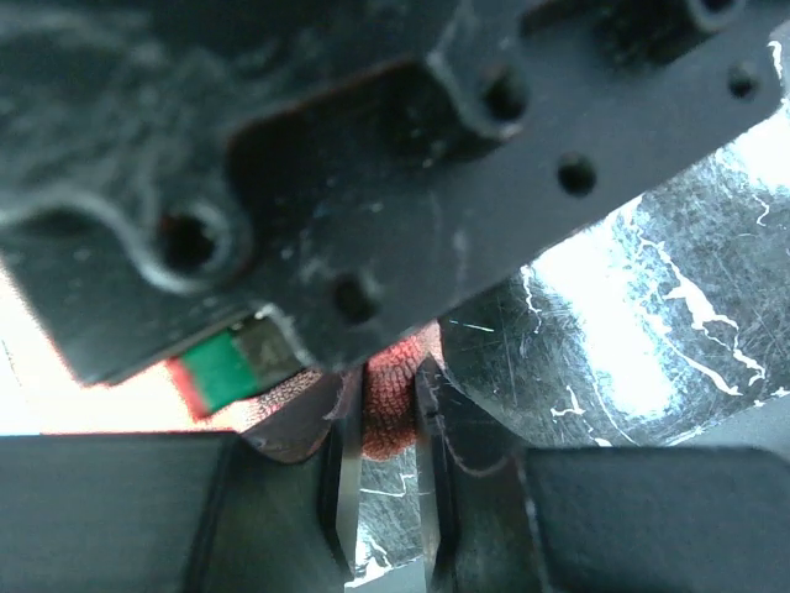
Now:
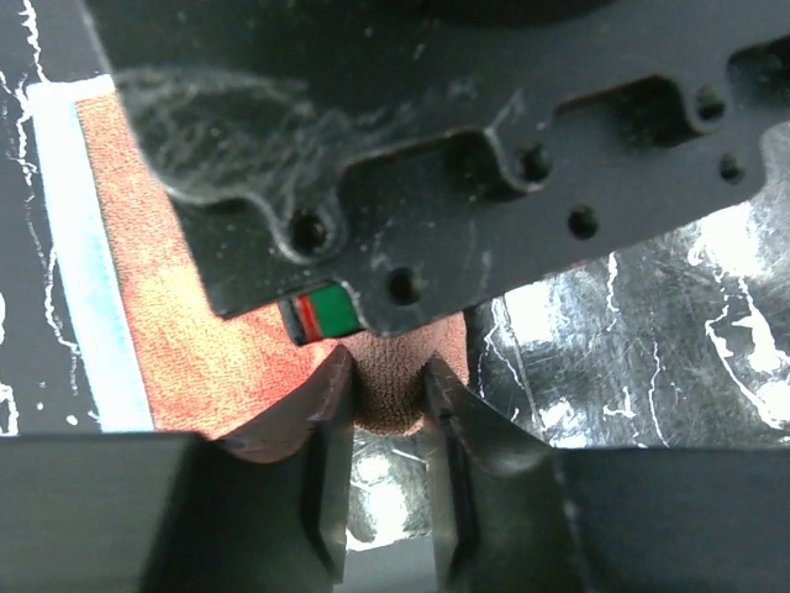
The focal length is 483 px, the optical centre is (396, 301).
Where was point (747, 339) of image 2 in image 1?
[683, 310]
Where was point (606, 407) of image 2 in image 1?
[554, 408]
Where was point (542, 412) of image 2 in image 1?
hidden
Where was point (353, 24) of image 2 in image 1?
out of view
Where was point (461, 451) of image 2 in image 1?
on the gripper
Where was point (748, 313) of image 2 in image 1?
[678, 283]
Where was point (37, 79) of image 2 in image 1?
out of view
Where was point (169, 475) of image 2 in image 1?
on the gripper
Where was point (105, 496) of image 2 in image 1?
on the gripper
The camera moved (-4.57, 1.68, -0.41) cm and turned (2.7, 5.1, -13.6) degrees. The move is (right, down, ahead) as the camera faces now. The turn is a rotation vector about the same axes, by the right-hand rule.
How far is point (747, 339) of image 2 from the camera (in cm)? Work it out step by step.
Same point in image 1: (683, 310)
Lens distortion: small
Without the rotation = (683, 310) rotated by (-2.7, -5.1, 13.6) degrees = (617, 391)
Shift in x = 617 - 747 = -130 px
Pixels from centre = 617 - 396 = 221 px
Depth = (focal length * move right - pixels from centre * move ahead) / shift = (483 * (-4.57) - 221 * (-0.41)) / (-130) = (-2207.31 - (-90.61)) / (-130) = -2116.7 / (-130) = 16.3 cm
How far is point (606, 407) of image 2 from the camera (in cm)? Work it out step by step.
Same point in image 1: (554, 408)
Lens distortion: small
Without the rotation = (554, 408) rotated by (-2.7, -5.1, 13.6) degrees = (478, 458)
Shift in x = 478 - 606 = -128 px
Pixels from centre = 478 - 396 = 82 px
Depth = (focal length * move right - pixels from centre * move ahead) / shift = (483 * (-4.57) - 82 * (-0.41)) / (-128) = (-2207.31 - (-33.62)) / (-128) = -2173.69 / (-128) = 17.0 cm
